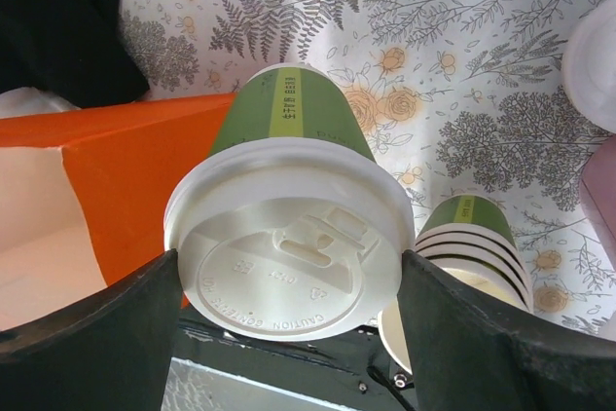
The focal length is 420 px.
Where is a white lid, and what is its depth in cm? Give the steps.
Pixel: (289, 218)
Edges: (165, 239), (413, 239)
Span in the image = 413 - 165 = 248 px
True span ≈ 8.1 cm
Depth = focal length * true span / span in the image = 420 * 8.1 / 248 = 13.7 cm
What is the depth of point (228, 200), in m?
0.124
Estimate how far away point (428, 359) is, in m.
0.111
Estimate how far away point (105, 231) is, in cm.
20.1
